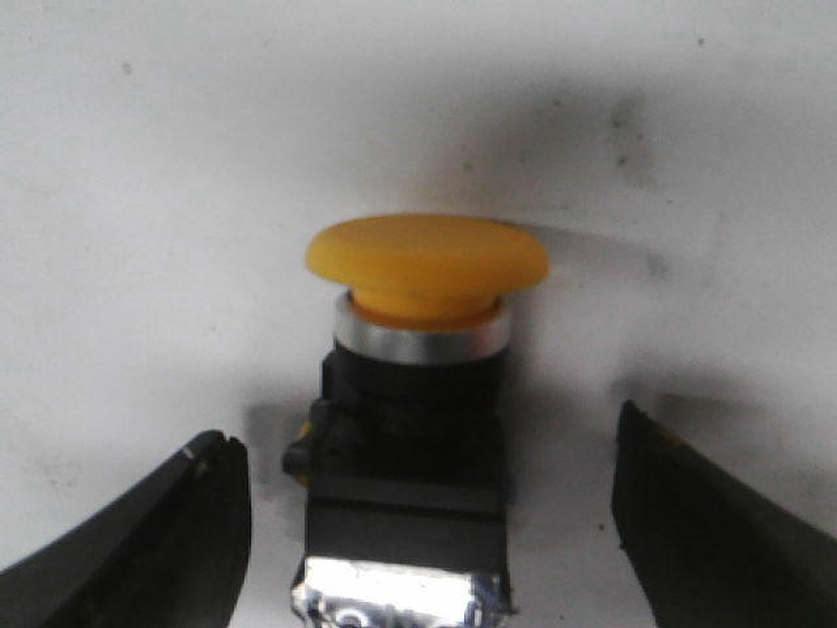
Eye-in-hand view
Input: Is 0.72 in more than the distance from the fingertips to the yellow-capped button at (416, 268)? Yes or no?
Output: No
